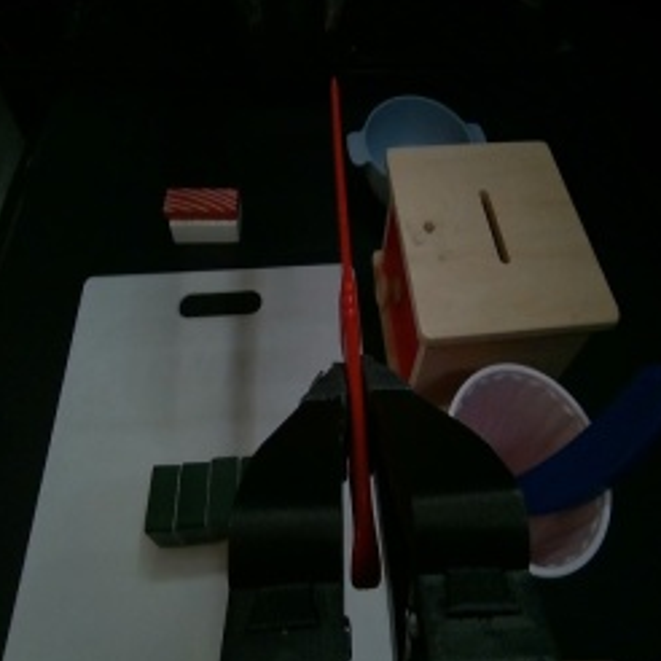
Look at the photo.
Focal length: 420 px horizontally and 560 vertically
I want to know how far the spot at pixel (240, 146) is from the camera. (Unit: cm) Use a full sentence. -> Along the camera's viewing axis, the spot at pixel (240, 146) is 50.3 cm out.
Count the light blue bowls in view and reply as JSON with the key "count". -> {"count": 1}
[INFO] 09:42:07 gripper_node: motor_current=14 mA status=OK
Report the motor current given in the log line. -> 14 mA
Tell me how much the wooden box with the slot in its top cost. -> I can't tell the wooden box's price from the photo.
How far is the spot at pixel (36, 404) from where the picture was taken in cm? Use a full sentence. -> From the viewpoint of this photo, the spot at pixel (36, 404) is 34.6 cm away.
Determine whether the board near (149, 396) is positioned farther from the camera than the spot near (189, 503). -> Yes
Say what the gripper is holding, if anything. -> A long, thin red object
